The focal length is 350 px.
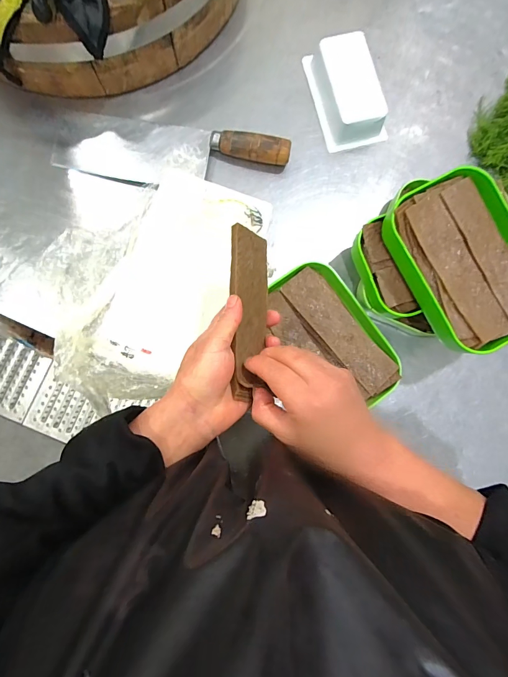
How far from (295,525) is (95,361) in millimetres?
320

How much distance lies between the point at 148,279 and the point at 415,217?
0.319 metres

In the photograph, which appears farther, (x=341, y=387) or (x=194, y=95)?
(x=194, y=95)

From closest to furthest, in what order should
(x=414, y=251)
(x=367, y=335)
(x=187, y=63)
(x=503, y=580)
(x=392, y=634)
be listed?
1. (x=392, y=634)
2. (x=503, y=580)
3. (x=414, y=251)
4. (x=367, y=335)
5. (x=187, y=63)

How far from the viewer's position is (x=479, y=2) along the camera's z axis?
0.511 meters

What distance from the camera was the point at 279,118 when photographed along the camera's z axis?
1.602ft

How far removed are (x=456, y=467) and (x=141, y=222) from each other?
1.690 ft

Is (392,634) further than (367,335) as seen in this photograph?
No

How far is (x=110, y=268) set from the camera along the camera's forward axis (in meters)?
0.443

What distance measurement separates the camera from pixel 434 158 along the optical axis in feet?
1.597

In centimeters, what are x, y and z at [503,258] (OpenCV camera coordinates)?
(26.8, -8.6, 37.4)

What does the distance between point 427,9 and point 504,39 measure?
12.2 centimetres

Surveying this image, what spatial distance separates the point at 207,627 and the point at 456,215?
0.411 meters

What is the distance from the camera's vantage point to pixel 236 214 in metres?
0.448

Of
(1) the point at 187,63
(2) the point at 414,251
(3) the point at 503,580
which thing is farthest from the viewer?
(1) the point at 187,63

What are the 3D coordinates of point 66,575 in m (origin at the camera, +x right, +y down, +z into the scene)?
(-0.100, 0.126, 0.186)

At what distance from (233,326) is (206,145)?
0.300 meters

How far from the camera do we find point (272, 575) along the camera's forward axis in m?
0.149

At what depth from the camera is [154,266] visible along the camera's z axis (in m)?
0.446

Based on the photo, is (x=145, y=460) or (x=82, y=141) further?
(x=82, y=141)

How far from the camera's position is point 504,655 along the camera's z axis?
156mm

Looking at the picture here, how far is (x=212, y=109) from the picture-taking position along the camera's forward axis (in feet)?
1.589

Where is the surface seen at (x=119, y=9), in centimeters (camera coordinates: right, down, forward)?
(-14.4, -35.3, 37.5)
